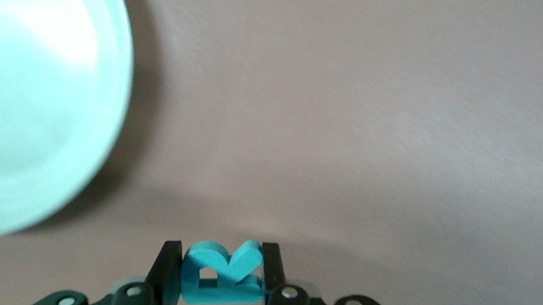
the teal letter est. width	0.029 metres
